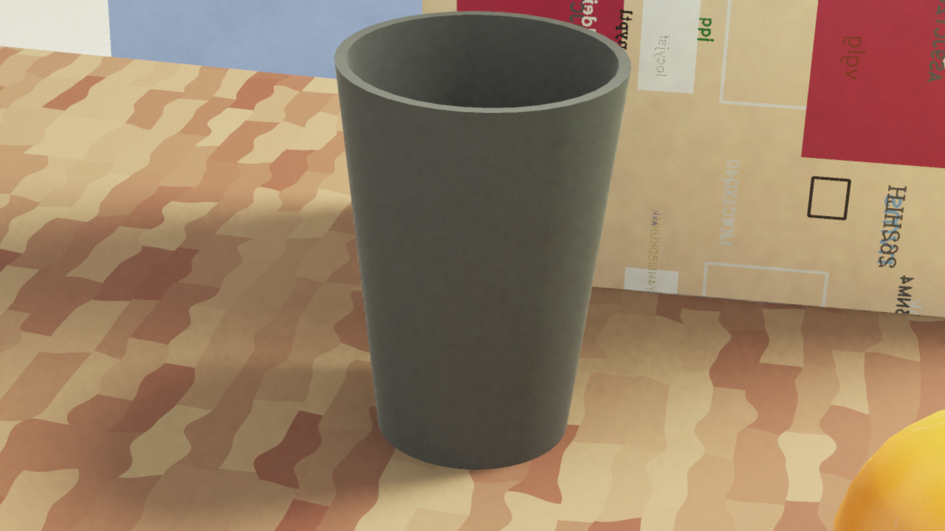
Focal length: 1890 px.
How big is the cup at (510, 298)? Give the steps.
True size ≈ 11.9 cm
Edge pixels: (476, 11), (530, 459)
Apparent size = √((530 - 476)² + (459 - 11)²) = 451 px
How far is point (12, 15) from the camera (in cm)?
307.9
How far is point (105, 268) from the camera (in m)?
0.59
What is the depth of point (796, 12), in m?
0.54
